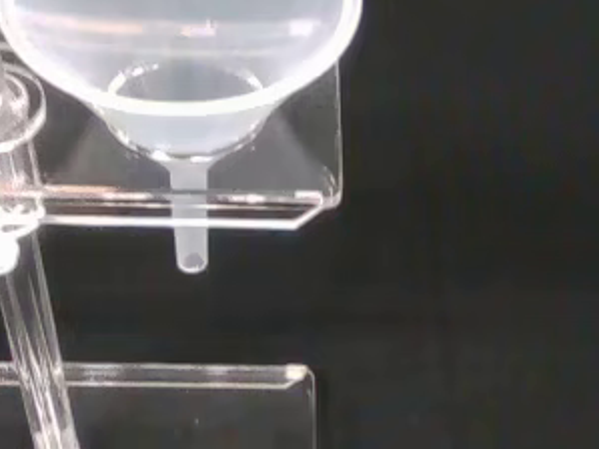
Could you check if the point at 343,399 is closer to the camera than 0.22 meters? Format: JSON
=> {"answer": false}
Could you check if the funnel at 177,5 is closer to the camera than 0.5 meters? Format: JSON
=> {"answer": true}
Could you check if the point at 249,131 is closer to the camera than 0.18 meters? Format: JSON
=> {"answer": false}
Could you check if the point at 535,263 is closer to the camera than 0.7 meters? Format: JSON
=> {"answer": true}
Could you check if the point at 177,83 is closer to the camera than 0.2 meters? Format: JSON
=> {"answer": false}
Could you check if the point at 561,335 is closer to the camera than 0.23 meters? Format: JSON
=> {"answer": false}
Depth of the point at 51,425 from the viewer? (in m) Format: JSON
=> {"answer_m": 0.439}
